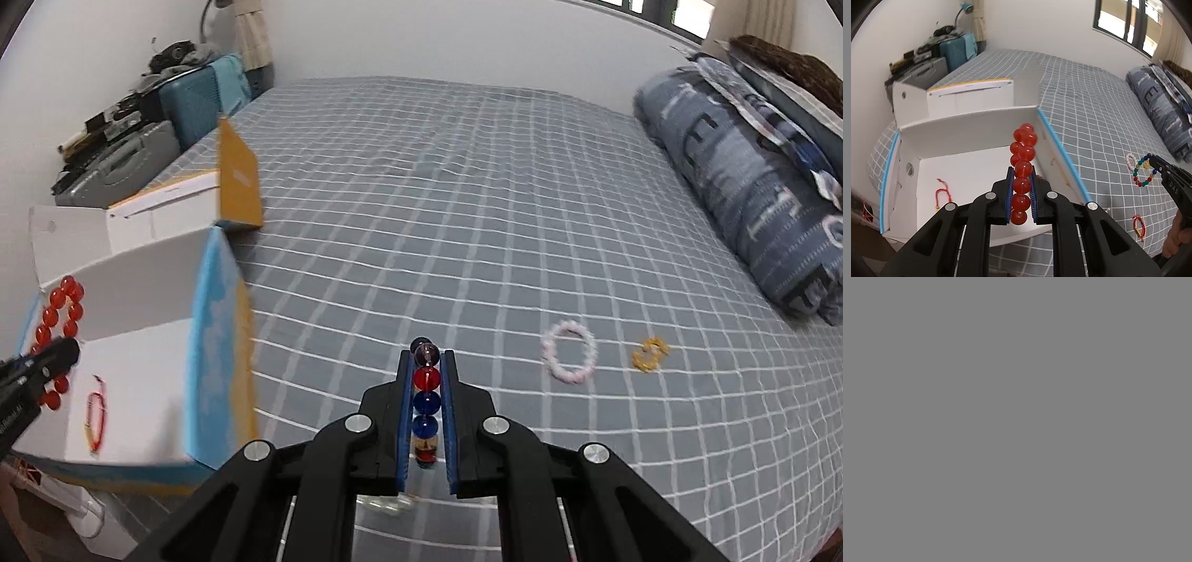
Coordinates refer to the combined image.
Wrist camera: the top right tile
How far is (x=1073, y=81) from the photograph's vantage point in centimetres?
75.9

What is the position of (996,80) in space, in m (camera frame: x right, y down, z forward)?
(-0.091, -0.228, 0.457)

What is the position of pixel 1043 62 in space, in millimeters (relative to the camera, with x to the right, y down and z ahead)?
(176, -600, 881)

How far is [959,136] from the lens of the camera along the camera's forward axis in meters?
0.278

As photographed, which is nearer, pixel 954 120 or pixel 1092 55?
pixel 954 120

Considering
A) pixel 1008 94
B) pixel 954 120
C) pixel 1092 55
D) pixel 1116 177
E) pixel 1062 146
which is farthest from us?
pixel 1092 55

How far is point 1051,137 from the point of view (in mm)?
238

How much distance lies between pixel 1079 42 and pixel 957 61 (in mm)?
1028

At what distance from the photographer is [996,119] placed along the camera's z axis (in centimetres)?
27.5

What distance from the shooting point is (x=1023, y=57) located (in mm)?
905

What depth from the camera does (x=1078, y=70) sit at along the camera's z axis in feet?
2.838

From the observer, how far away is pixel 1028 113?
28.7cm

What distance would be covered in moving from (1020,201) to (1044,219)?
0.105ft

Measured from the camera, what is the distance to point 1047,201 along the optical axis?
0.072 meters

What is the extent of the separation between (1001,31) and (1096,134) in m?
1.187

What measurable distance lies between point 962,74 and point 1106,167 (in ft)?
2.926
